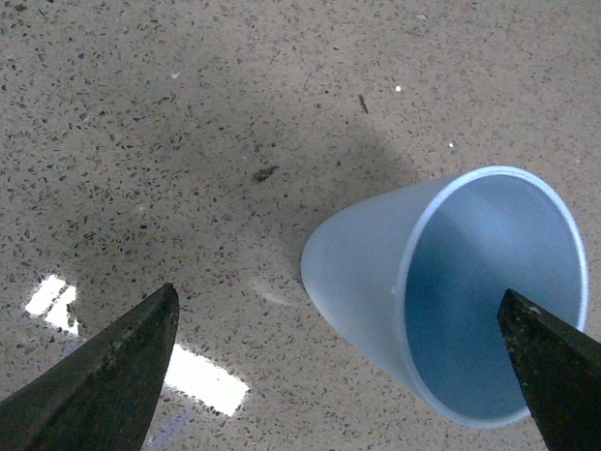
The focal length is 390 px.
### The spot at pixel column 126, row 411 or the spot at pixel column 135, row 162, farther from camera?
Looks like the spot at pixel column 135, row 162.

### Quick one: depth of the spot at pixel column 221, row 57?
188 mm.

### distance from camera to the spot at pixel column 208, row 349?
Its depth is about 179 mm.

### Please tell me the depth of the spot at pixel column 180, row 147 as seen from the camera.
Its depth is about 178 mm.

